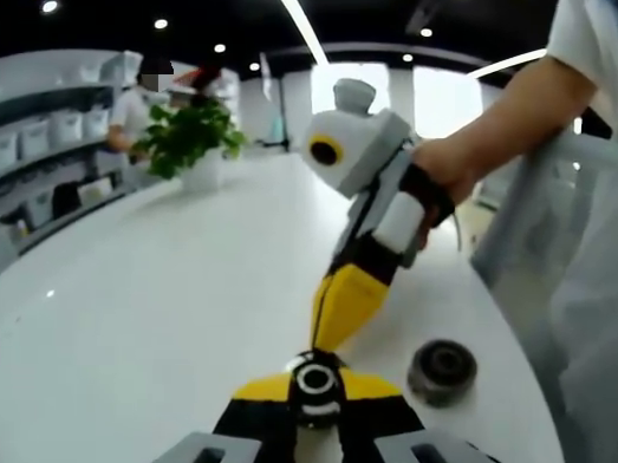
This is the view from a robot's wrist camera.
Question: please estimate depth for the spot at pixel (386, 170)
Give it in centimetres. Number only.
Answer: 16.5

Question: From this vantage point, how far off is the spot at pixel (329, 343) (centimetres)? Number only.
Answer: 12.3

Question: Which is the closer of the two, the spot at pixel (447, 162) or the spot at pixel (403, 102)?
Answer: spot at pixel (447, 162)

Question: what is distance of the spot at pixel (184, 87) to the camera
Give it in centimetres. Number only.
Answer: 258.0

